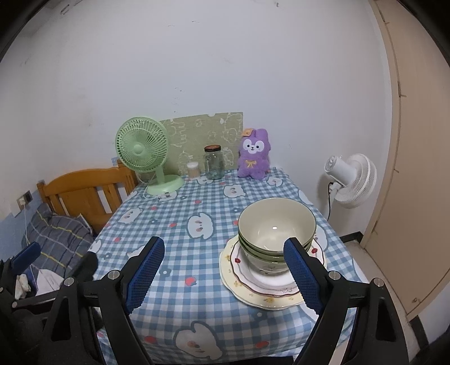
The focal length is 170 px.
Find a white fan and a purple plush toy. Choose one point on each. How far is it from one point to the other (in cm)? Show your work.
White fan: pixel (353, 176), depth ≈ 65.1 cm
Purple plush toy: pixel (255, 146), depth ≈ 69.8 cm
Gap in the image plane ≈ 49.9 cm
Depth gap = 69.8 − 65.1 = 4.7 cm
Distance = √(gap in the image plane² + depth gap²) = √(49.9² + 4.7²) = 50.1 cm
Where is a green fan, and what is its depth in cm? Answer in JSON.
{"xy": [141, 138], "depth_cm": 51.9}
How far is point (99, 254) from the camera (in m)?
0.374
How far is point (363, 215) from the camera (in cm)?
106.4
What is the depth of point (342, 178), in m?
0.675
